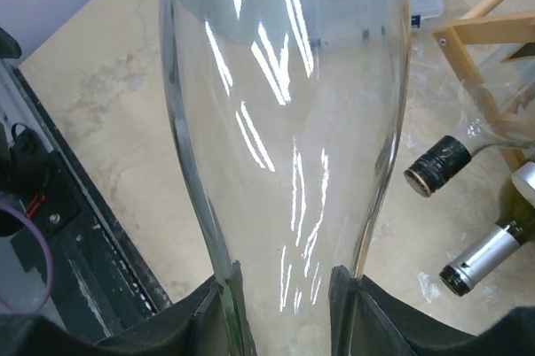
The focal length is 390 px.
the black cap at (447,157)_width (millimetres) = 28
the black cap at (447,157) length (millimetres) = 50
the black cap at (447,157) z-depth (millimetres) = 298
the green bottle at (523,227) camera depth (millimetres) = 331
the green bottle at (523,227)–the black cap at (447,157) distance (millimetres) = 103
